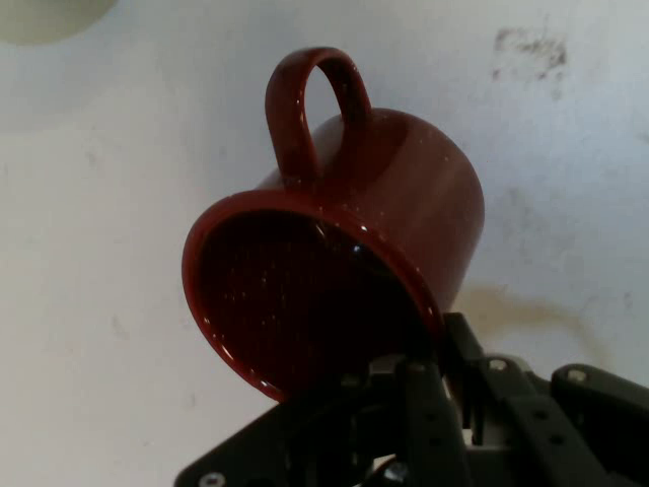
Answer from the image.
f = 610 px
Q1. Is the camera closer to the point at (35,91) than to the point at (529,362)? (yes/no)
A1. no

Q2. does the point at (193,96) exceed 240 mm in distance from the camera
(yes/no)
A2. yes

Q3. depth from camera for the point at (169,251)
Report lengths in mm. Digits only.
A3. 358

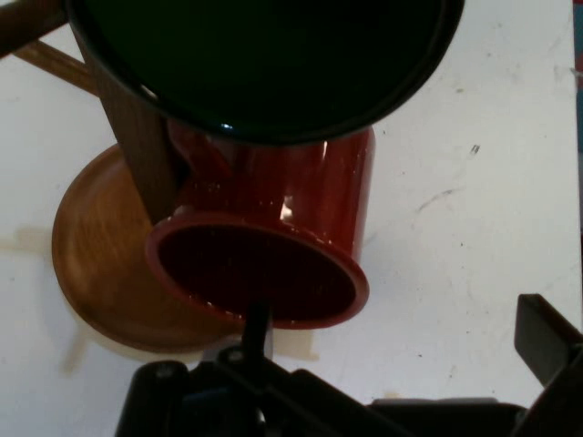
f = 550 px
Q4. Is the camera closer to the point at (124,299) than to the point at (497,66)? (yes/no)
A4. yes

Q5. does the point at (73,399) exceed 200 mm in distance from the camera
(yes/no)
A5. yes

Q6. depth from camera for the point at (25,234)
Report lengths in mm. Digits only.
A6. 345

